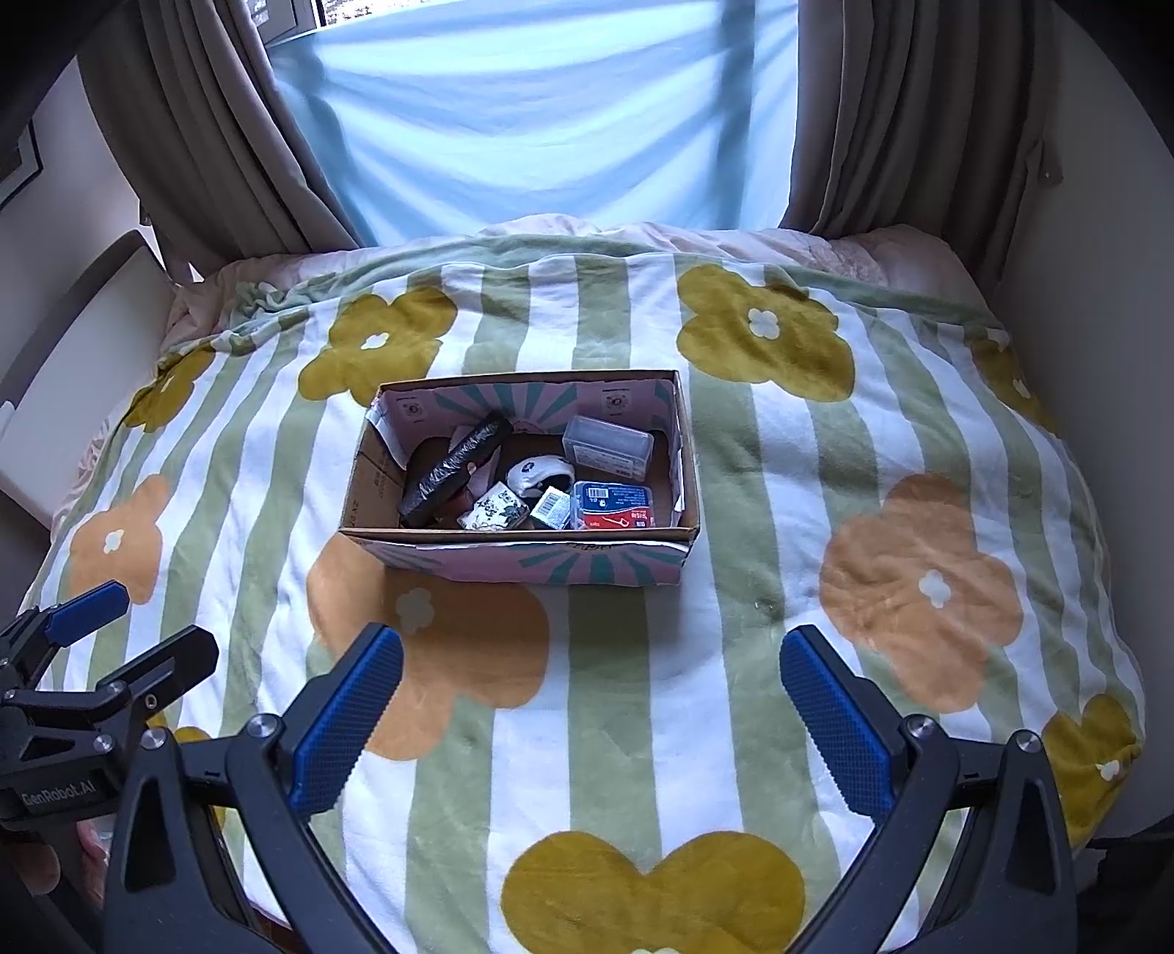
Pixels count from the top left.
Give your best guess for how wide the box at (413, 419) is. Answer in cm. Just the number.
20.5
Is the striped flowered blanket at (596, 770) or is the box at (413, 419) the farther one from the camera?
box
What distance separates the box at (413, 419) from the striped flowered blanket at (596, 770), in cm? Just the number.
41.2
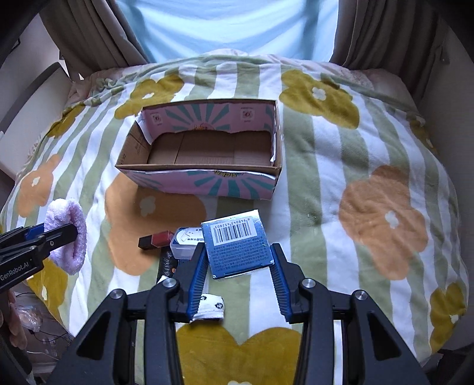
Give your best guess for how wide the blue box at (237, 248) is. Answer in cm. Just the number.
3.5
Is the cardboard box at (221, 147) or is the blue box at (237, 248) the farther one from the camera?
cardboard box
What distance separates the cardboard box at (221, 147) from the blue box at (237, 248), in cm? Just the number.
34.3
